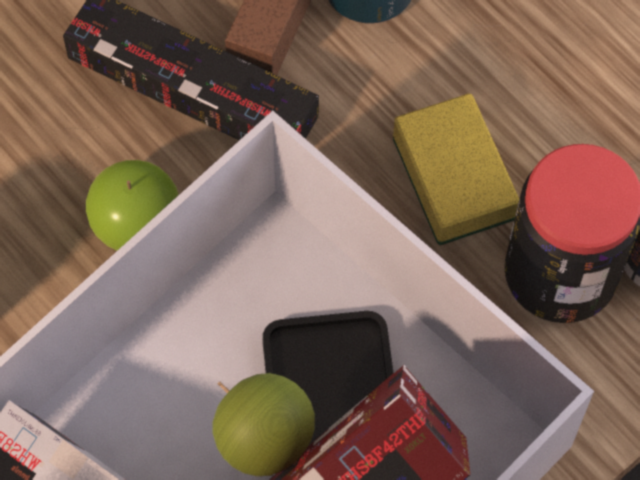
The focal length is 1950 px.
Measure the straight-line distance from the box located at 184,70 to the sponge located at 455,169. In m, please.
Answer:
0.22 m.
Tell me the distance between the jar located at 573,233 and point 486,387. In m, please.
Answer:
0.16 m.
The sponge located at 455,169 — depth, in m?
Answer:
1.45 m.
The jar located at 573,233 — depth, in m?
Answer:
1.32 m.
